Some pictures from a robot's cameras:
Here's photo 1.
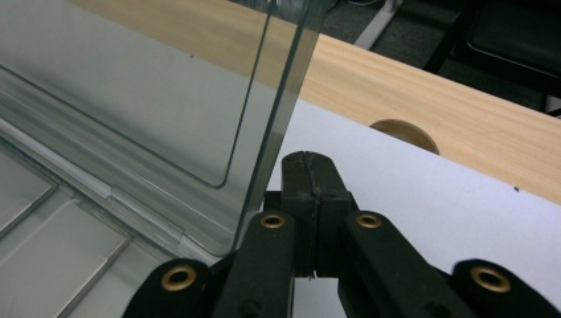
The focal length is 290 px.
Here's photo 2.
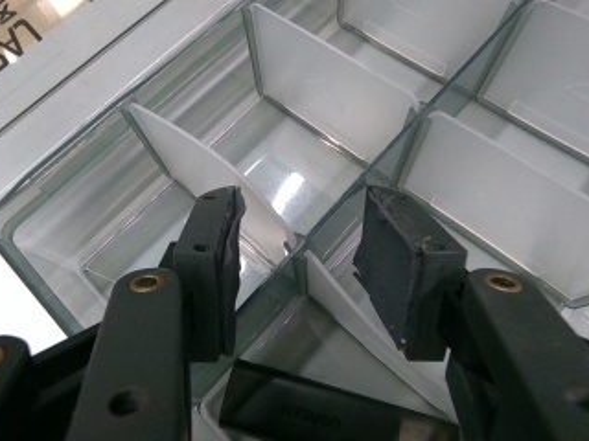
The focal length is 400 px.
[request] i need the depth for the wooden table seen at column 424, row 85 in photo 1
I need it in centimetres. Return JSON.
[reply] {"answer_cm": 21.7}
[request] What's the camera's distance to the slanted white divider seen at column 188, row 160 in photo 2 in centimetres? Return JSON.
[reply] {"answer_cm": 10.9}
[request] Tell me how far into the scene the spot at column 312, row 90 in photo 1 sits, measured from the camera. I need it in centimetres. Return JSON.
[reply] {"answer_cm": 21.2}
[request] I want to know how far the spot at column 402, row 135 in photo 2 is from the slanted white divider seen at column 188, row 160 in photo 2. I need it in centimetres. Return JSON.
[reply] {"answer_cm": 5.7}
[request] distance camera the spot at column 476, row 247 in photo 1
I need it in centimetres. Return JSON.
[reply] {"answer_cm": 12.7}
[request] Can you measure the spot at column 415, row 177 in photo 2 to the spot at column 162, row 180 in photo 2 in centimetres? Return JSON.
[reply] {"answer_cm": 8.8}
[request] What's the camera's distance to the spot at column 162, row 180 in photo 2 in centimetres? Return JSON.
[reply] {"answer_cm": 14.6}
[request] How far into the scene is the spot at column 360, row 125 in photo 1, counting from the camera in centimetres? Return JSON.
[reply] {"answer_cm": 16.2}
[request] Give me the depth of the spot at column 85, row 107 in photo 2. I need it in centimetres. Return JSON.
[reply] {"answer_cm": 16.4}
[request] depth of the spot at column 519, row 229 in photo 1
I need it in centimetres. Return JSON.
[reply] {"answer_cm": 13.0}
